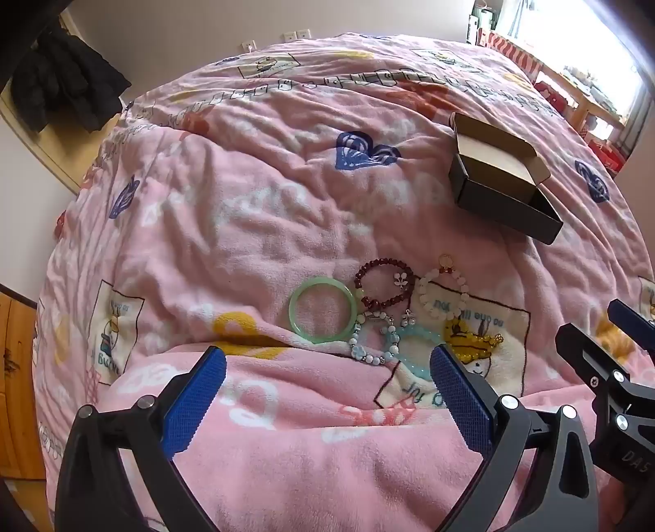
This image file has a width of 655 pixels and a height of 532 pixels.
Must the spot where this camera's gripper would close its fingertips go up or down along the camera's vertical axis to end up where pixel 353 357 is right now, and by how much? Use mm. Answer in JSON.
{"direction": "down", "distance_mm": 37}

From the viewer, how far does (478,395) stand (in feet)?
0.22

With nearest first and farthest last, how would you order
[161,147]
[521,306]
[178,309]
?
[521,306] → [178,309] → [161,147]

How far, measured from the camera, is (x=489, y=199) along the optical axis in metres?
0.20

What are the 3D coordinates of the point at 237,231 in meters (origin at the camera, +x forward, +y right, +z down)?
(0.279, -0.102, -0.057)

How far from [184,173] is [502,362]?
519 mm

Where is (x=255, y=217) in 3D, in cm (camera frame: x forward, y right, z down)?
(28.7, -8.2, -7.5)

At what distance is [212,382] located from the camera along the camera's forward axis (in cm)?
9.3

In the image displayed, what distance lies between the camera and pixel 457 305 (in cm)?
22.8

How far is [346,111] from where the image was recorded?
363 mm

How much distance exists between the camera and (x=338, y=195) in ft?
0.94

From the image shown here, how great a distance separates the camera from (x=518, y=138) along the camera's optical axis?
25.1 centimetres

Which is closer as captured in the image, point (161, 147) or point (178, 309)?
point (178, 309)

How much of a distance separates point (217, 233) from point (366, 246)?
0.570 feet

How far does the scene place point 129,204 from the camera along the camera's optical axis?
349 mm

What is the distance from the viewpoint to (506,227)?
0.24 m

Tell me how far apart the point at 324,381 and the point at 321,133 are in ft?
1.13

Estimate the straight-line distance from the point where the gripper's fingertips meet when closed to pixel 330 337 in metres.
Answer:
0.10

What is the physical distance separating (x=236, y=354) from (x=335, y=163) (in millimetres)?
262

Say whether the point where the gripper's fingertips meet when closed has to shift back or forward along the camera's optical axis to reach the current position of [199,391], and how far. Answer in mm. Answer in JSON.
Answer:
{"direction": "back", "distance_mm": 50}

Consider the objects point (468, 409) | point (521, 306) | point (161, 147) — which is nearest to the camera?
point (468, 409)

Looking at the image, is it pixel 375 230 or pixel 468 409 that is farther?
pixel 375 230

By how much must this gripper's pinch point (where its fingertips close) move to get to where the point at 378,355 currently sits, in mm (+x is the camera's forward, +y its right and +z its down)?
(93, 50, 34)

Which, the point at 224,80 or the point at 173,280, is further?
the point at 224,80

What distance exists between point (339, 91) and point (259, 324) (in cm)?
45.5

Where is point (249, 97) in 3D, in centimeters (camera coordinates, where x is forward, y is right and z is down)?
(42.8, -16.7, -40.3)

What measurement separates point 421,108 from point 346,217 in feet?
0.95
